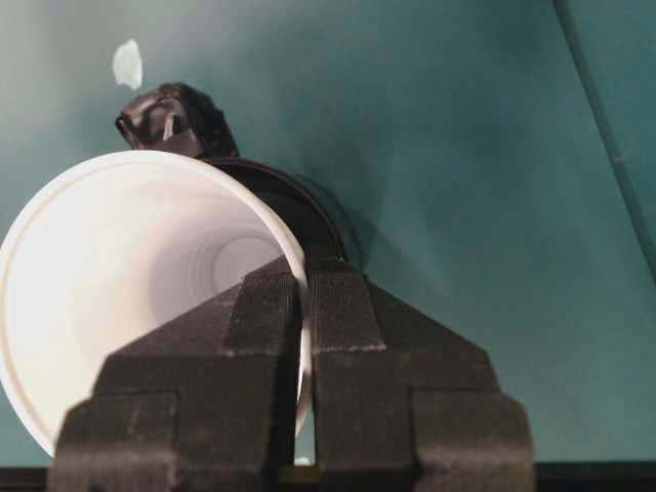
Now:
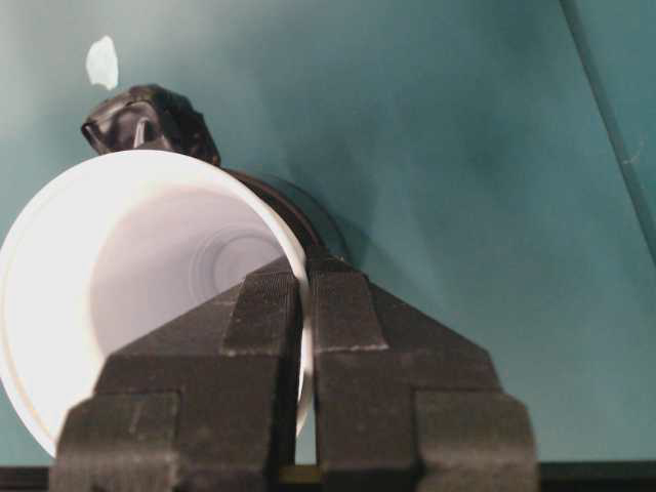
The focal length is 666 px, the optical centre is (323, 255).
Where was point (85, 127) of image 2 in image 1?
[119, 121]
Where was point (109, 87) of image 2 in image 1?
[133, 87]
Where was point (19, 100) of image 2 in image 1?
[49, 98]
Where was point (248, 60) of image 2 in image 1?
[265, 62]
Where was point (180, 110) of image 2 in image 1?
[204, 106]
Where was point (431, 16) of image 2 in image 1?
[436, 22]
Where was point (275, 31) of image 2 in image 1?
[290, 35]
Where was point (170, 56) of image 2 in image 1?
[192, 58]
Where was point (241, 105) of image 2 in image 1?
[257, 103]
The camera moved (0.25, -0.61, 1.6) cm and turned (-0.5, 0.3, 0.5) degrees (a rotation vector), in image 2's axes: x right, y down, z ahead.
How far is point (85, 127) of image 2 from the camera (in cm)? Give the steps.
Same point in image 1: (119, 121)
Lens distortion: small
Corrected for the turn = (119, 121) rotated by (0.5, -0.3, -0.5) degrees = (114, 117)
Disparity in x = 114 - 85 = 29 px
Pixels from centre = 114 - 323 = -209 px
Depth = (focal length × move right - pixels from centre × move ahead) / disparity = (666 × 0.25 - (-209) × 1.6) / 29 = (166.5 - (-334.4)) / 29 = 500.9 / 29 = 17.3 cm
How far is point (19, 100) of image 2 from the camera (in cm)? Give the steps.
Same point in image 1: (49, 98)
Lens distortion: small
Corrected for the turn = (49, 98) rotated by (0.5, -0.3, -0.5) degrees = (43, 94)
Disparity in x = 43 - 19 = 24 px
Pixels from centre = 43 - 323 = -280 px
Depth = (focal length × move right - pixels from centre × move ahead) / disparity = (666 × 0.25 - (-280) × 1.6) / 24 = (166.5 - (-448)) / 24 = 614.5 / 24 = 25.6 cm
